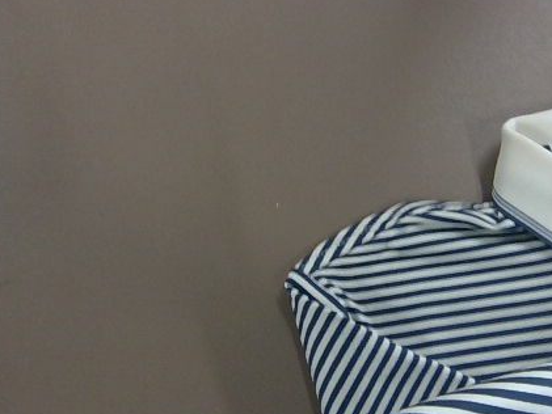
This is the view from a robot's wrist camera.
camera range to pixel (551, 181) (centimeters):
30.1
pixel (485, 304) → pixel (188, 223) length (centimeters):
15.8
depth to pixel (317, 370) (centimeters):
29.9
